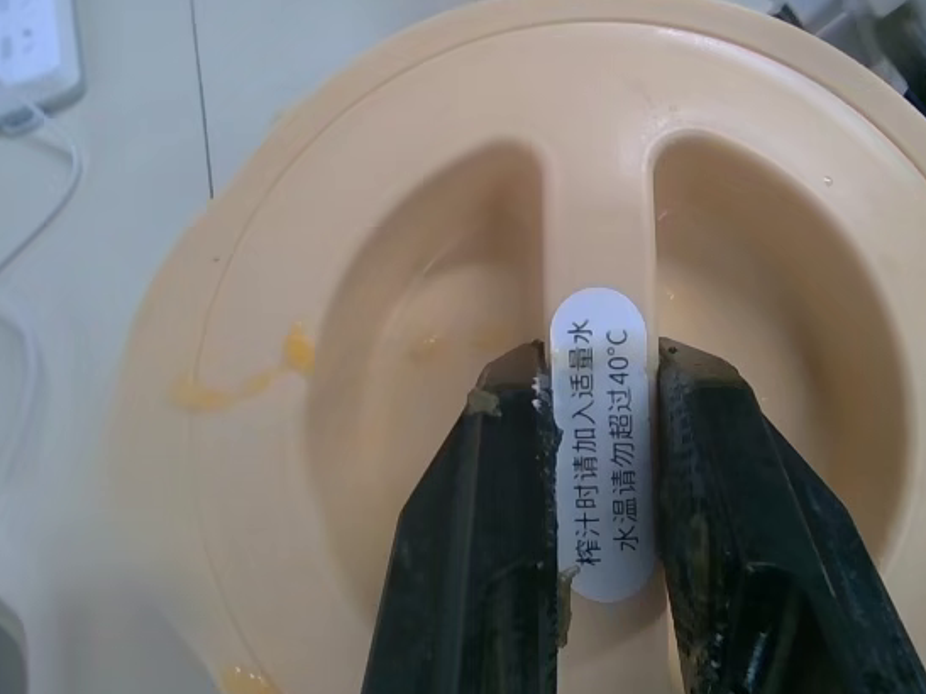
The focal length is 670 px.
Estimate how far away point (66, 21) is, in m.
0.42
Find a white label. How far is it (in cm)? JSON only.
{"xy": [596, 329], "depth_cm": 9.1}
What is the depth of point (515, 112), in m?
0.11
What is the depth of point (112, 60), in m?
0.42
